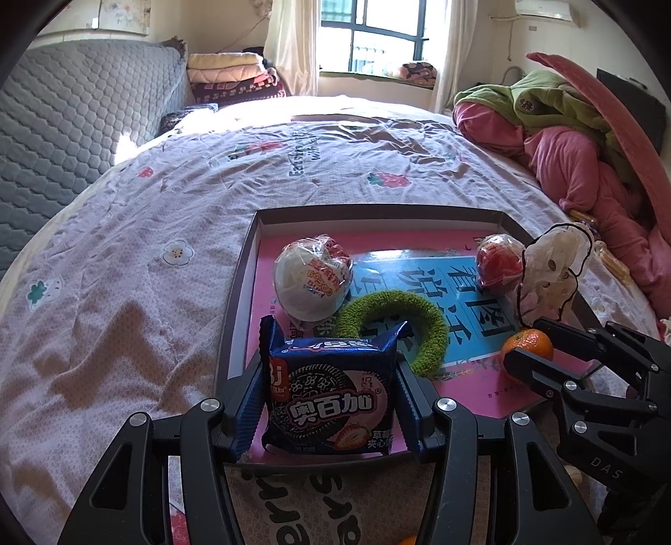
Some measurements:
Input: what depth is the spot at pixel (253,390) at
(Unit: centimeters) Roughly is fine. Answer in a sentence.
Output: The depth is 9 centimeters.
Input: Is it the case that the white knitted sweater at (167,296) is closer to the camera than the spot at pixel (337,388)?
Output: I don't see a white knitted sweater.
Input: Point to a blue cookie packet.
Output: (331,398)
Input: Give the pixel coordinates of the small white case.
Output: The camera can't see the small white case from here.
